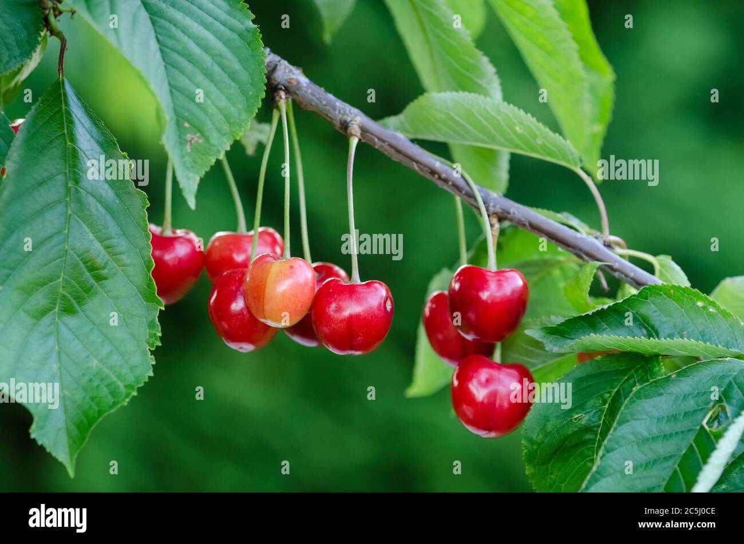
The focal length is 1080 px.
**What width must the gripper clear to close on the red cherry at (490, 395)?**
2.3 cm

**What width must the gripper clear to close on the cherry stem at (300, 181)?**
0.2 cm

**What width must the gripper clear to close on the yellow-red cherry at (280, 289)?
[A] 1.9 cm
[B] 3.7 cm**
[A]

